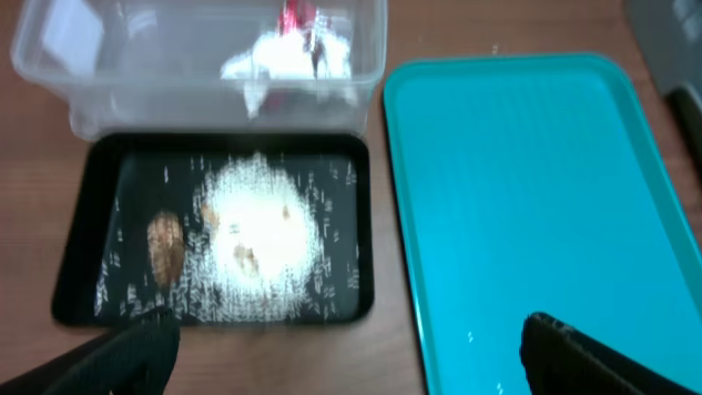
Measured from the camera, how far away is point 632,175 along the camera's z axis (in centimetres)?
40.7

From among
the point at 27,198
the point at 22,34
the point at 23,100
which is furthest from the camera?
the point at 23,100

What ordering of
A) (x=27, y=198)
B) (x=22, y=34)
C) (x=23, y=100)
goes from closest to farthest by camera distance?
(x=22, y=34) → (x=27, y=198) → (x=23, y=100)

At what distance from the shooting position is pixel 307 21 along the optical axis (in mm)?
412

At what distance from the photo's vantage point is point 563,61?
447mm

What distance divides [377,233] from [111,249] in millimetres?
262

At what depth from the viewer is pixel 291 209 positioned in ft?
1.212

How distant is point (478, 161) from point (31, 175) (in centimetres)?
47.6

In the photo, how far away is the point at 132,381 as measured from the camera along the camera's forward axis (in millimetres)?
79

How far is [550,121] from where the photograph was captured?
0.427 metres

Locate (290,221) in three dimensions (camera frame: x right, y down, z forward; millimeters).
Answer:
(-62, 24, 365)

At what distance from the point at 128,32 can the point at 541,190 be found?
0.514 metres

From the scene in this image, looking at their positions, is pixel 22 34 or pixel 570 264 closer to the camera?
pixel 22 34

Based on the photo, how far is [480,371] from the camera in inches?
12.97

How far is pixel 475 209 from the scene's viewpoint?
38.4cm

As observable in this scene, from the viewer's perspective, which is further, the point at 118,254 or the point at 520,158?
the point at 520,158

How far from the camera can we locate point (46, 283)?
336 millimetres

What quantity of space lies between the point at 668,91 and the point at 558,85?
136mm

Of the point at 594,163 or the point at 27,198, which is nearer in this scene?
the point at 27,198

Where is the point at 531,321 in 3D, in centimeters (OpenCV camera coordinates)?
(4.7, 3.2, 9.3)

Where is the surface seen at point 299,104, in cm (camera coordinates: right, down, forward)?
(-5.5, -10.1, 39.2)

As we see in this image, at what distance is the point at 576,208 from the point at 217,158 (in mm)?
392

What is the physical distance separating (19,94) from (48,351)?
0.938 feet
